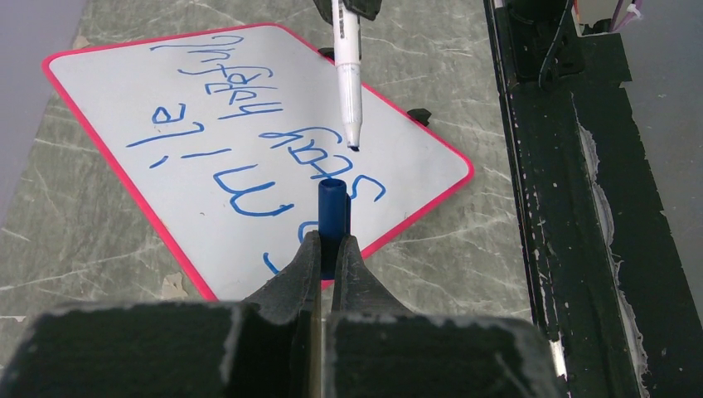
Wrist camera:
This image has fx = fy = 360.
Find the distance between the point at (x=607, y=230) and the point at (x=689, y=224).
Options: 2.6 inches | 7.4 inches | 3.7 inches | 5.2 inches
2.6 inches
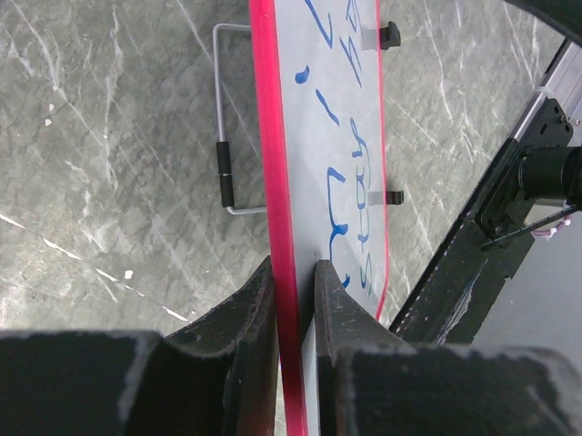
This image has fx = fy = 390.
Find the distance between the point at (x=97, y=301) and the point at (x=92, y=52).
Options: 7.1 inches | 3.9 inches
7.1 inches
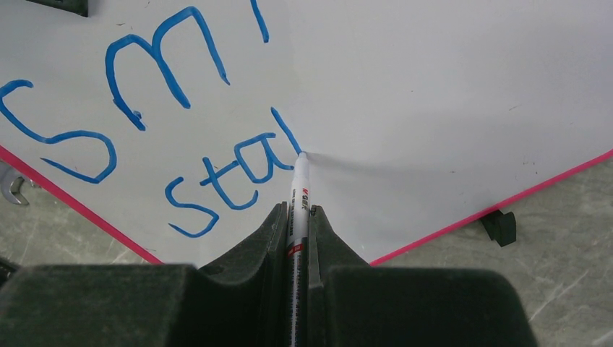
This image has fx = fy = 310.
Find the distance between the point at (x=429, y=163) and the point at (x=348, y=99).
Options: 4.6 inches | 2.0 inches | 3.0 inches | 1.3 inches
3.0 inches
